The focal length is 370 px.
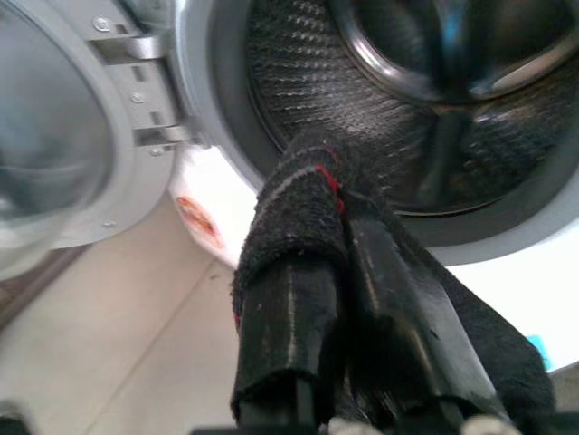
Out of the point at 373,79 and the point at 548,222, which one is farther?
the point at 373,79

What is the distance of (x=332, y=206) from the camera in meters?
0.067

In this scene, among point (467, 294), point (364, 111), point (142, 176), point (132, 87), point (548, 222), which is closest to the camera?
point (467, 294)

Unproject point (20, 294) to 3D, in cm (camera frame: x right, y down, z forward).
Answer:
(-54.6, 16.4, 74.1)

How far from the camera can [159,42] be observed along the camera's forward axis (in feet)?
1.072

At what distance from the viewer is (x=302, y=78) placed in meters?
0.551

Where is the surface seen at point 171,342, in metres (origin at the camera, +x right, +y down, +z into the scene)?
(-0.222, 0.242, 0.686)

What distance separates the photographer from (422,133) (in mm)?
655

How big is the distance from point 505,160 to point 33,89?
1.762 feet

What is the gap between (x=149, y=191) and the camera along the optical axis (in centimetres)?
44.0

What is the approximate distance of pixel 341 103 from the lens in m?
0.638

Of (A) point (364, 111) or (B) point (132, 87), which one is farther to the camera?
(A) point (364, 111)

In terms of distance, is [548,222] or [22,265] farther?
[22,265]

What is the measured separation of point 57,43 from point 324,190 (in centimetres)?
34.1

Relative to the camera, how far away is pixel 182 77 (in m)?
0.359

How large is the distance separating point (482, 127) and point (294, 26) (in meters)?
0.333

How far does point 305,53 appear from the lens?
542 millimetres

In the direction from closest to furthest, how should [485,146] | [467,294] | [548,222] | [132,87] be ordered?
[467,294], [548,222], [132,87], [485,146]

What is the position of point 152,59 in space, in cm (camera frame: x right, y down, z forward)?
(-12.5, -14.0, 33.4)

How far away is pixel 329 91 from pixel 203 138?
28.8 cm

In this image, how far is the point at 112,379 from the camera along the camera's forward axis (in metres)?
0.658

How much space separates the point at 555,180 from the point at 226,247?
470 mm

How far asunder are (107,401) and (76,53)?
0.579 m
